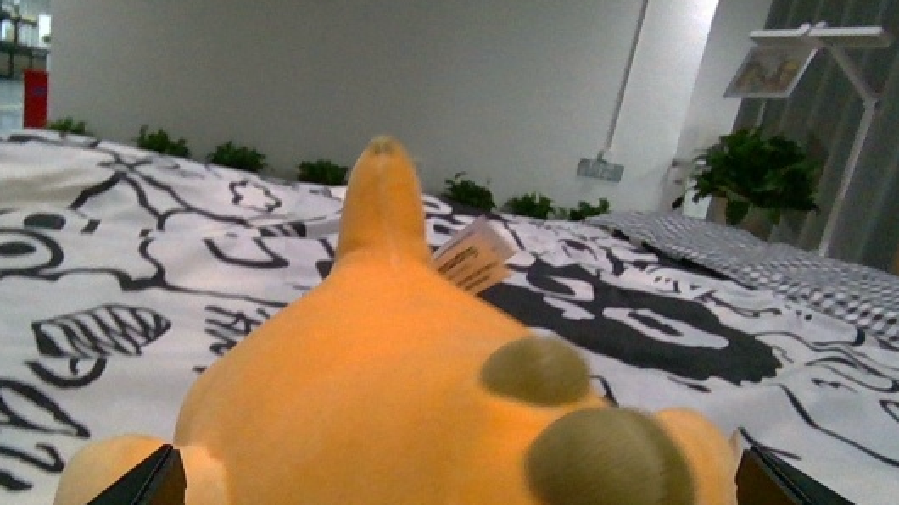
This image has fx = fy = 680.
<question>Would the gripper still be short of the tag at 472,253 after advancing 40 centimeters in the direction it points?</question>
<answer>No.</answer>
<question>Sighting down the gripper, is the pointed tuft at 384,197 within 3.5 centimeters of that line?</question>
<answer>Yes.</answer>
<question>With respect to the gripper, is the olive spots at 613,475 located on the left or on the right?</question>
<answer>Right.</answer>
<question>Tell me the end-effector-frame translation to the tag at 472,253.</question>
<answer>0.019 meters right, 0.038 meters down, 0.161 meters forward.</answer>
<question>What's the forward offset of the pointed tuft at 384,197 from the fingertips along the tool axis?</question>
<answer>0.152 meters.</answer>
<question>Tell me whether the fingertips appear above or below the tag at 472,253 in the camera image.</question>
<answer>Below.</answer>
